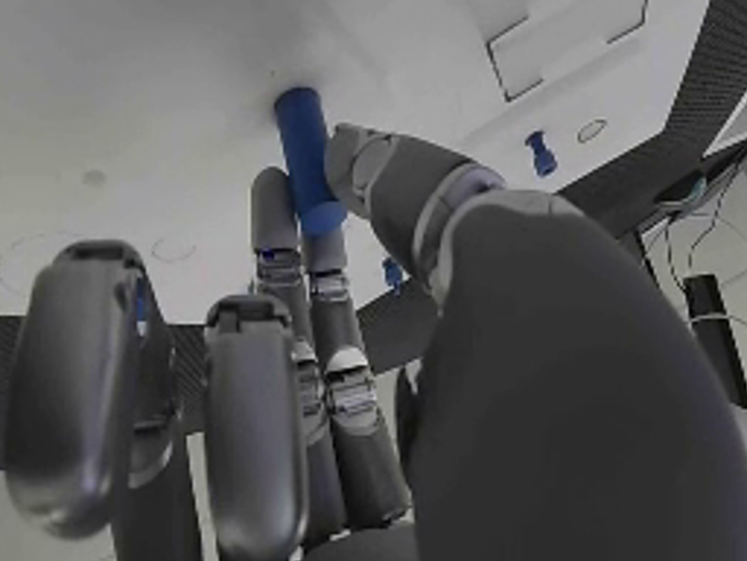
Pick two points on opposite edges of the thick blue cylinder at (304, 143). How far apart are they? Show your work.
True size ~ 4.4 cm
Edge pixels: (292, 89), (325, 231)
Apparent size = sqrt((325 - 292)**2 + (231 - 89)**2) = 146 px
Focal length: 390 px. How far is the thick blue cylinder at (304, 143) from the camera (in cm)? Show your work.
Distance = focal length * true size / apparent size = 390 * 4.4 / 146 = 11.8 cm
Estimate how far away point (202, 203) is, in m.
0.166
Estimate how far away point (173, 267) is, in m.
0.199
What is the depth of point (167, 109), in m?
0.114
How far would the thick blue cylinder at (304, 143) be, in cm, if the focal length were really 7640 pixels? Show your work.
Distance = focal length * true size / apparent size = 7640 * 4.4 / 146 = 230.2 cm
